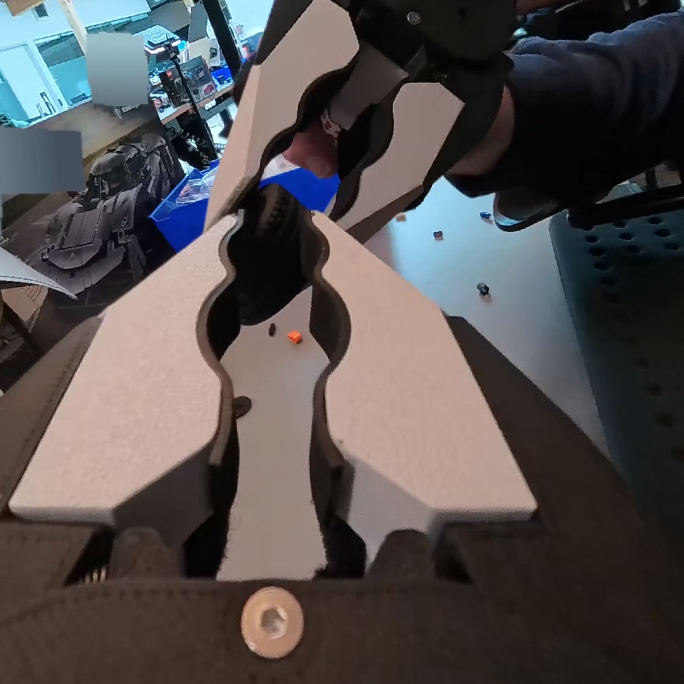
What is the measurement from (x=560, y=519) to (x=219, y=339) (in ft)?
0.21

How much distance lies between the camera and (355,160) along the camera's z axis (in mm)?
224

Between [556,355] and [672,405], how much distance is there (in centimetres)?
8.6

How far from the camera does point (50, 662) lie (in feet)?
0.16

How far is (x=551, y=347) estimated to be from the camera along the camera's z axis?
0.38 m

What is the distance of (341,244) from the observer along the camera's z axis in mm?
114

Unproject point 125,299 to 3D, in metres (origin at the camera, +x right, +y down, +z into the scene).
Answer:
(-0.042, -0.009, 0.094)

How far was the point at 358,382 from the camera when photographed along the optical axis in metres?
0.08

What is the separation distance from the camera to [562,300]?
0.42 metres

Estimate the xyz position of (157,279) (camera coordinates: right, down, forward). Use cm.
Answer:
(-3.8, -1.4, 10.0)

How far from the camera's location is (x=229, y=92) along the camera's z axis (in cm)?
355.2

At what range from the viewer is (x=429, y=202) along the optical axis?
0.64 metres

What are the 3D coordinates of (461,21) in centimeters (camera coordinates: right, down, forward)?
(4.6, -12.6, 18.8)

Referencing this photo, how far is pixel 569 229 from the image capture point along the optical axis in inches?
18.06

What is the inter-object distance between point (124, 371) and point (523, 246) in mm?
469
